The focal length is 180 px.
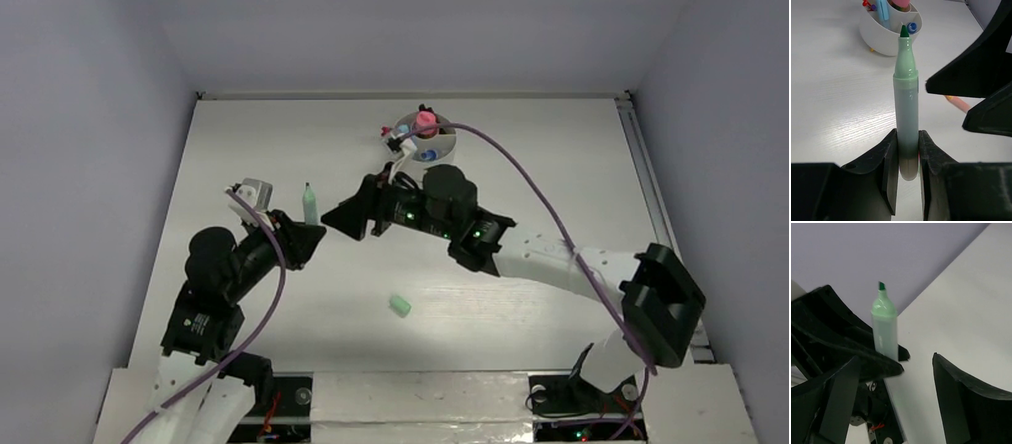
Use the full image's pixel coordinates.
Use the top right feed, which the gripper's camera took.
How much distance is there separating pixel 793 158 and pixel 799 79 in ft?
0.517

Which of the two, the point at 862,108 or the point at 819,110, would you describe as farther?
the point at 862,108

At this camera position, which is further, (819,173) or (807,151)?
(807,151)

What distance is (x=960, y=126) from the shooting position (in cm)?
48.1

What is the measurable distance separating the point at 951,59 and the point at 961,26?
0.742 ft

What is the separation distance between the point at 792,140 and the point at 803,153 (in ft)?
0.095

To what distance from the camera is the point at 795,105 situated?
1.151ft

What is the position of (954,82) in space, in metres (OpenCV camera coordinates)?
(0.050, -0.027, 0.166)

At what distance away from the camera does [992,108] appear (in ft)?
0.330

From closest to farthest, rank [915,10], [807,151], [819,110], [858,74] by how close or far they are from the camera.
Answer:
[807,151]
[819,110]
[858,74]
[915,10]

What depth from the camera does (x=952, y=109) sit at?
0.495 meters

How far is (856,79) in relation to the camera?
423 mm

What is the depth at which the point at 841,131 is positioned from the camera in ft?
1.180

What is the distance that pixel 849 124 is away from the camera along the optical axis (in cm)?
37.2

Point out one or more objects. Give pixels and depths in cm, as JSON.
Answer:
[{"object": "pale green marker", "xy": [906, 96], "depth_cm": 10.0}, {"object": "orange-pink pen", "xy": [957, 103], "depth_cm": 50.5}]

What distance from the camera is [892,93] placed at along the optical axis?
44.5 centimetres

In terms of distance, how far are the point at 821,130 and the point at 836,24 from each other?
0.286 metres

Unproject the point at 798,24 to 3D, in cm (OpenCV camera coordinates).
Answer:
(-23.5, -19.6, 43.1)
